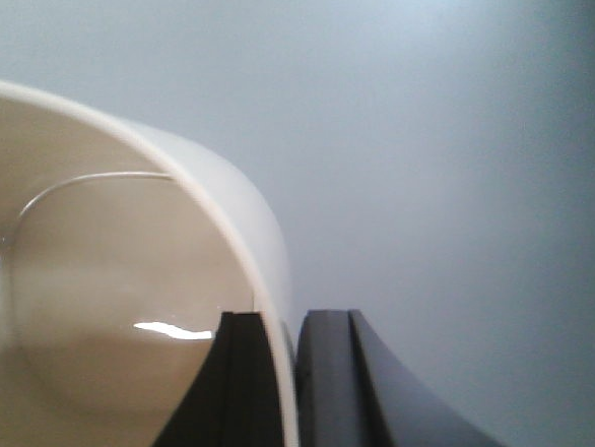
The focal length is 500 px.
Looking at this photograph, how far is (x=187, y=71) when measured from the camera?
3.908 feet

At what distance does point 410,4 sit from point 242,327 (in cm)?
126.8

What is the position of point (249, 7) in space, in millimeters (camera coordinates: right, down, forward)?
(-119, -534, 1233)

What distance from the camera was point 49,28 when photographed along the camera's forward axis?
4.084ft

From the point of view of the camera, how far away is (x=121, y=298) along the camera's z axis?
17.9 cm

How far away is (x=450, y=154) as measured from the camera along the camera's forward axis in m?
1.11

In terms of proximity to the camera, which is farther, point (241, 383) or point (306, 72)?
point (306, 72)

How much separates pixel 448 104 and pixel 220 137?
520 millimetres

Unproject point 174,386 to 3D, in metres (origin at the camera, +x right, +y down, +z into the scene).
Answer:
(-0.043, 0.056, 0.175)

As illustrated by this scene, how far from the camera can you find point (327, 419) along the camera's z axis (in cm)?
8.2

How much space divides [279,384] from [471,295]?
1016 mm

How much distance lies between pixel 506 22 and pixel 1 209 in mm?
1271

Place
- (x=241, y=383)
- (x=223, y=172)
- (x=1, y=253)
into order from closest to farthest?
1. (x=241, y=383)
2. (x=1, y=253)
3. (x=223, y=172)

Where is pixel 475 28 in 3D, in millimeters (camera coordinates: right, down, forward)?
(419, -458, 1186)

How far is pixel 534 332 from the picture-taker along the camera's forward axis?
1.01m

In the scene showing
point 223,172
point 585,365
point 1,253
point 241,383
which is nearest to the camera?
point 241,383

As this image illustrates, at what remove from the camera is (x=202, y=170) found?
263 millimetres

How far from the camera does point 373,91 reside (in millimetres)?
1154

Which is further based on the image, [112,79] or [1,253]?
[112,79]

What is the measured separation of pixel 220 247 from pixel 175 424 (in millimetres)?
106

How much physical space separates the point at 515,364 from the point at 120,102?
102.7 centimetres

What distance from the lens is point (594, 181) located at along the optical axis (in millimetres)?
1078
